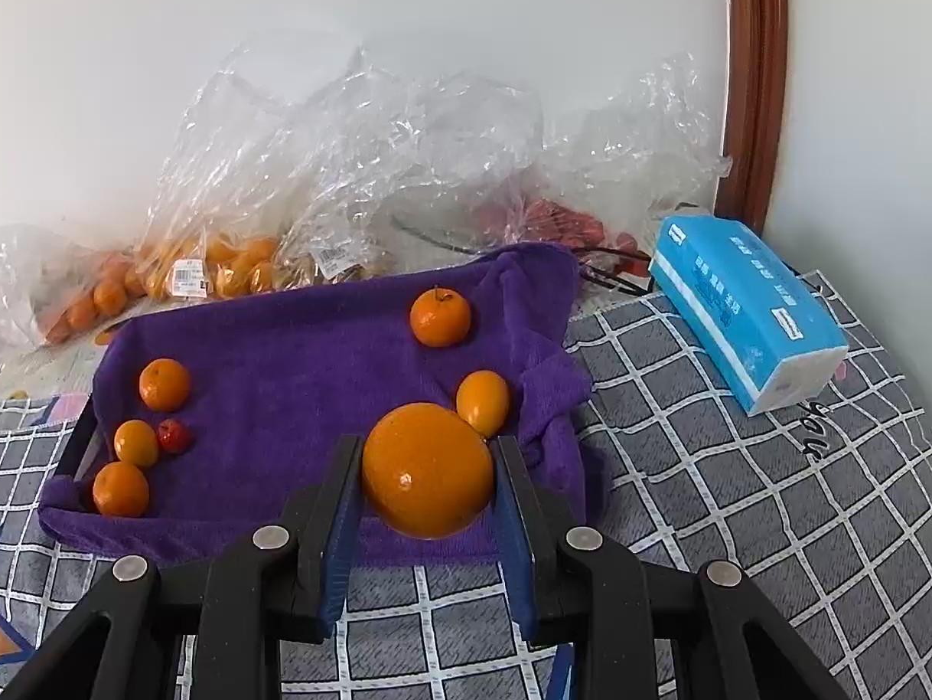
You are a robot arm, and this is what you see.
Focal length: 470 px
* **estimated width of the orange at pixel (x=428, y=476) (cm):** 3.2
* **farther one between the orange at pixel (x=428, y=476) and the blue tissue pack:** blue tissue pack
